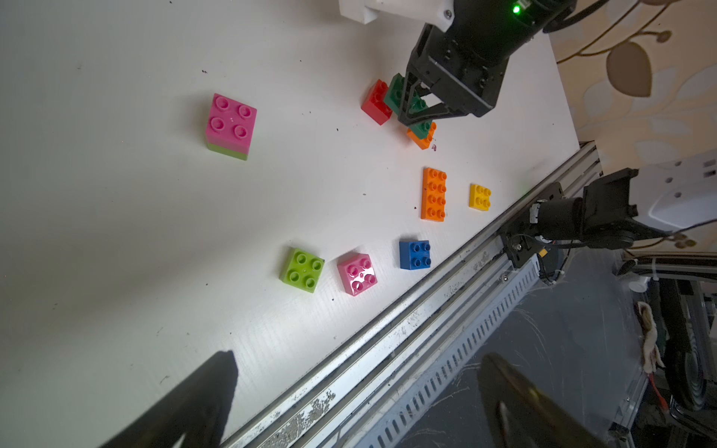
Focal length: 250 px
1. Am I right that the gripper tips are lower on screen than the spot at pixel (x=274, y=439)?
no
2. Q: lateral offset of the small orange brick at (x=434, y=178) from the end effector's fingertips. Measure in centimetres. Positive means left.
-10.3
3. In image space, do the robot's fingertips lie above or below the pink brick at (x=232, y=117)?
below
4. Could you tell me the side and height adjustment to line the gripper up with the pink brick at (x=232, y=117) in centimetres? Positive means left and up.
9.6, 6.9
